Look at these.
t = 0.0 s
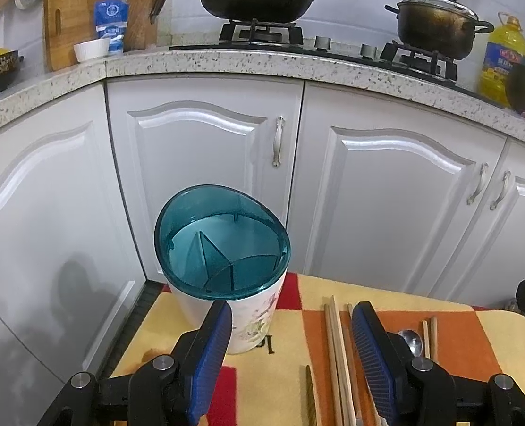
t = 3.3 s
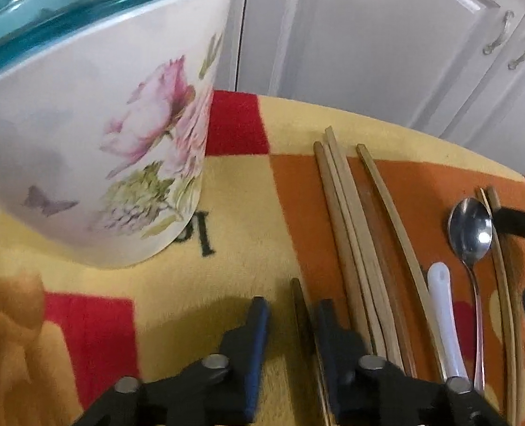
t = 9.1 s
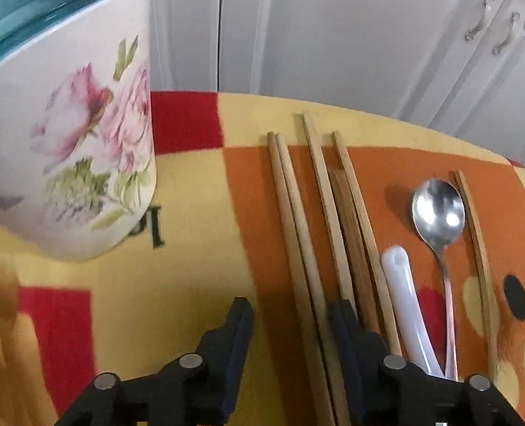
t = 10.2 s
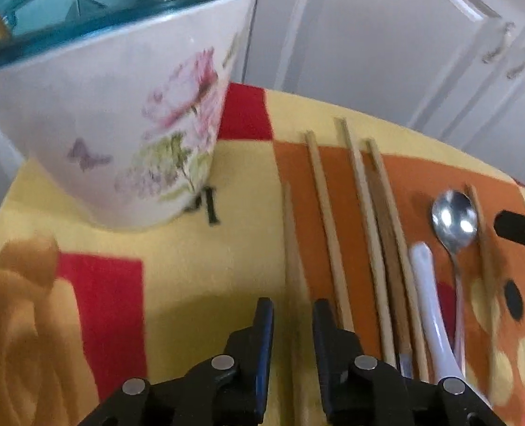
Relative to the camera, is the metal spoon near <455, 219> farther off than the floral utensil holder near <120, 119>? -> yep
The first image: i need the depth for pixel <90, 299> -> I'd estimate 625 millimetres.
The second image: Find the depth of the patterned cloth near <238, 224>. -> That's 147 millimetres.
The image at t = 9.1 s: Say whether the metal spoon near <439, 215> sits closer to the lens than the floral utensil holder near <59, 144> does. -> nope
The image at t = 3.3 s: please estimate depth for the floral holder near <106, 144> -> The depth is 61 millimetres.
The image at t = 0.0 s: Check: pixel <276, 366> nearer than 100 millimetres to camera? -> nope
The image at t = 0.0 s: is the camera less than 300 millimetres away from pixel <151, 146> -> nope
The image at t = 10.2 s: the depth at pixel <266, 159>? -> The camera is 182 millimetres from pixel <266, 159>.
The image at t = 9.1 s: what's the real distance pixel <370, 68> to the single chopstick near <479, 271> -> My estimate is 428 millimetres.
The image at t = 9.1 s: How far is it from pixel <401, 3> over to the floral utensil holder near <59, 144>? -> Somewhere around 480 millimetres.
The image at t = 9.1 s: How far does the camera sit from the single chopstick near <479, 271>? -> The depth is 140 millimetres.
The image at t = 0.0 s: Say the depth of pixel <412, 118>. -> About 482 millimetres.
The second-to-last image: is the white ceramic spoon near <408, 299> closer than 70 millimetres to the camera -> nope
